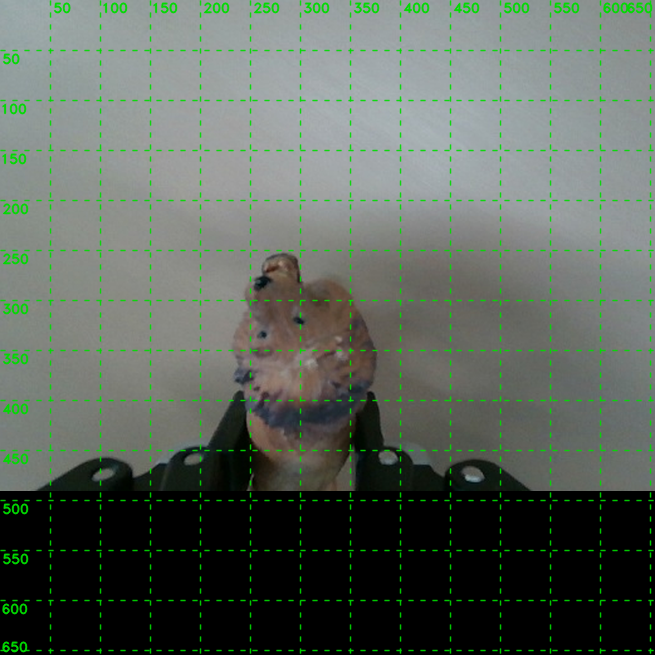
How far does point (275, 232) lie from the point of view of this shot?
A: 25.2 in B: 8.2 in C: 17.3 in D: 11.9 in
B
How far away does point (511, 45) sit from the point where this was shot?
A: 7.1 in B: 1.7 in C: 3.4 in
A
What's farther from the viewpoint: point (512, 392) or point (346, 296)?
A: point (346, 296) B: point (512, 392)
B
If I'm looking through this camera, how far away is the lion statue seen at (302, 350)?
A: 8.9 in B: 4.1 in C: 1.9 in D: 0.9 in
B
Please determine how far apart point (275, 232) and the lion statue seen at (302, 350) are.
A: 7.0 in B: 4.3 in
B
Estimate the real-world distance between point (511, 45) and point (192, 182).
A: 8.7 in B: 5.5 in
B
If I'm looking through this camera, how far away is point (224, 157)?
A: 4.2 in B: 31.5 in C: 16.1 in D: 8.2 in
D
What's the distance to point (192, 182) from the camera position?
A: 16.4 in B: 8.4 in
B
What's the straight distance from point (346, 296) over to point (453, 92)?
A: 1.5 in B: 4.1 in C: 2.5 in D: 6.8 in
B
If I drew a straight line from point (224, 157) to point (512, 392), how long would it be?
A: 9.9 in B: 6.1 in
B
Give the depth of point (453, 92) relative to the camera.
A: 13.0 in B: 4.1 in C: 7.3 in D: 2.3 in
C
